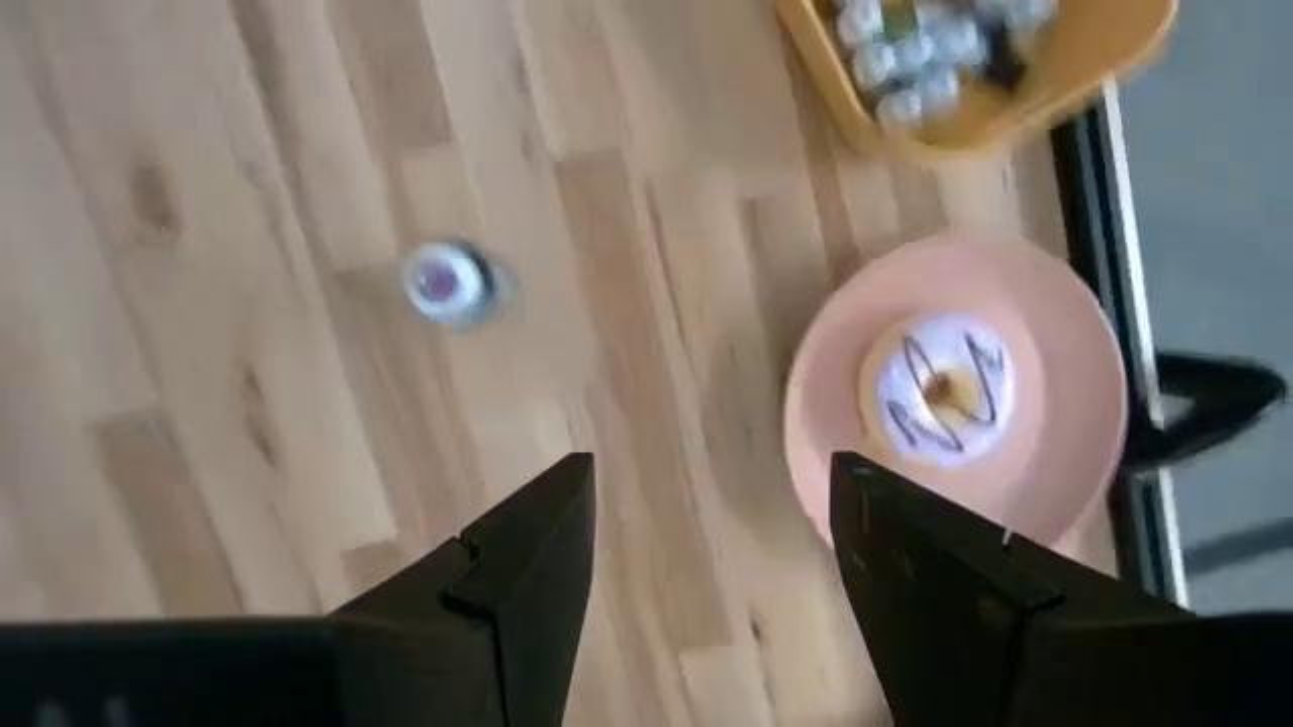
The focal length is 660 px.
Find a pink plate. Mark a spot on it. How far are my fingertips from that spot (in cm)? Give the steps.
Where the fingertips would meet: pixel (720, 476), depth ≈ 10.9 cm
Pink plate: pixel (1035, 483), depth ≈ 36.9 cm
Forward = object depth − fingertip depth = 36.9 − 10.9 = 26.0 cm
Right of the fingertips ≈ 20.4 cm
Down from the fingertips ≈ 4.9 cm
Straight-line distance = √(forward² + right² + down²) = √(26.0² + 20.4² + 4.9²) = 33.4 cm
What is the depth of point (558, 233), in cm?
34.4
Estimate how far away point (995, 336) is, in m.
0.336
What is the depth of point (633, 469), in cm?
36.2
